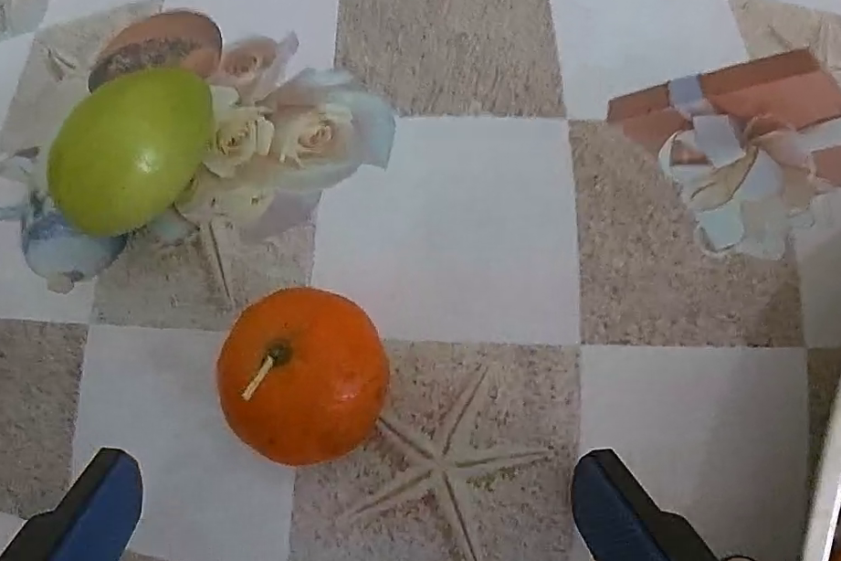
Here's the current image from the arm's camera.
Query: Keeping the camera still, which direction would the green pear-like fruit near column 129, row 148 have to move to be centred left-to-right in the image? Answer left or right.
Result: right
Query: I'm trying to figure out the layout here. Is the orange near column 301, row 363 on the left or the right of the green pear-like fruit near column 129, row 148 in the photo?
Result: right
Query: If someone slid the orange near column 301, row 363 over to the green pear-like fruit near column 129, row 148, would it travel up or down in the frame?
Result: up
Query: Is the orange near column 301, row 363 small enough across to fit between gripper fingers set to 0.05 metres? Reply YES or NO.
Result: YES
